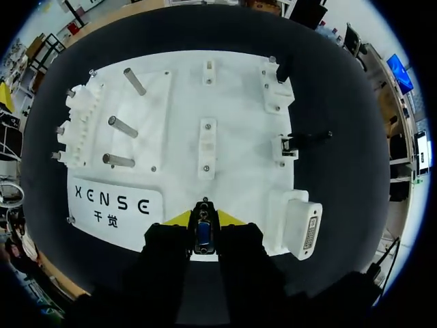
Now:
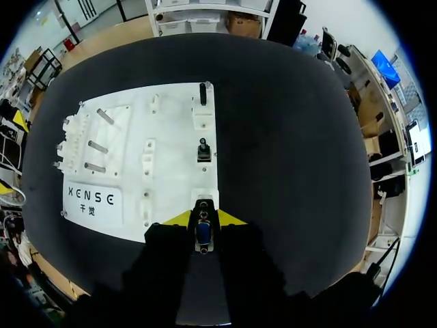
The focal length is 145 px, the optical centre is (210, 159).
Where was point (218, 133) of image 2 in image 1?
[292, 121]
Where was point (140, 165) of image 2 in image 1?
[193, 157]
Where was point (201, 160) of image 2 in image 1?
[285, 153]
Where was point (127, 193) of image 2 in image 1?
[172, 197]
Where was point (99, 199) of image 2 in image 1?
[124, 206]
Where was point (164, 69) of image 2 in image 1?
[209, 35]
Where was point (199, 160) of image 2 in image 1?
[283, 152]
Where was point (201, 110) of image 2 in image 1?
[279, 88]
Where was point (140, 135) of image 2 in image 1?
[190, 113]
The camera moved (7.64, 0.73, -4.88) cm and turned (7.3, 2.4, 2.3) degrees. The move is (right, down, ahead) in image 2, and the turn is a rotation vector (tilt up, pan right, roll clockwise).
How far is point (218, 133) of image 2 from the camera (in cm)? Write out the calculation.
Match in image 1: (292, 121)
Lens distortion: too large to triangulate
Depth by eye ≈ 20.8 cm
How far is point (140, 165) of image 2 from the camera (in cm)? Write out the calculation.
Match in image 1: (193, 157)
Lens distortion: too large to triangulate
Depth by eye ≈ 18.6 cm
